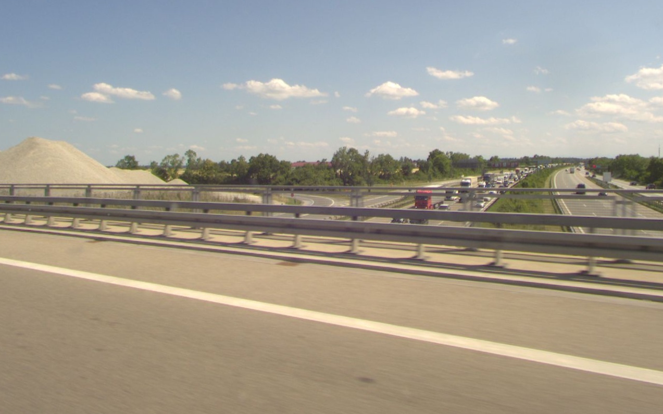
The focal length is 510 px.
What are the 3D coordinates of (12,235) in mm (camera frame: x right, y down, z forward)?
(-8407, 717, 13548)

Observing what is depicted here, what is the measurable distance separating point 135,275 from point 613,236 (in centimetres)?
750

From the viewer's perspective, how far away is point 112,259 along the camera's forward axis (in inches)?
381

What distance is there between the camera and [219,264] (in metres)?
9.10

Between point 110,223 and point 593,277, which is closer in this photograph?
point 593,277

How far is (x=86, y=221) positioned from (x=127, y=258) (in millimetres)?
6962

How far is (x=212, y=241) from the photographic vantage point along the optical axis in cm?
1142

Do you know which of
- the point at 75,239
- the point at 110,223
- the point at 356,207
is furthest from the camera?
the point at 110,223

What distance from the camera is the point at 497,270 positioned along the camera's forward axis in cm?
796

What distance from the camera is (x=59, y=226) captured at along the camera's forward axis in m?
15.0

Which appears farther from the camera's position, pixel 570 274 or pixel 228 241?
pixel 228 241

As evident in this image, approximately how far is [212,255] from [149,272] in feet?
6.14

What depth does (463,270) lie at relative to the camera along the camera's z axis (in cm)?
806

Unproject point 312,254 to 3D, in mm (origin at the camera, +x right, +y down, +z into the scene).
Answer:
(-353, 847, 9625)

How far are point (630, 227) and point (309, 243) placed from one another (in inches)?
232

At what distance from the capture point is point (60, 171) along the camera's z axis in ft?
248

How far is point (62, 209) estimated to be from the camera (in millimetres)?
14566

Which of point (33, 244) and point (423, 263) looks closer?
point (423, 263)

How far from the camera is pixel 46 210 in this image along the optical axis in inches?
597

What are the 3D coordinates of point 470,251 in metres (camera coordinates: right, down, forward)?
(2.51, 0.77, 9.31)

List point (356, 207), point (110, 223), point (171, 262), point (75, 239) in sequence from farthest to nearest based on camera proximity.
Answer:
point (110, 223) > point (75, 239) > point (356, 207) > point (171, 262)

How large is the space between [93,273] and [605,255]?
768cm

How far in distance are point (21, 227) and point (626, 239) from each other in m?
15.2
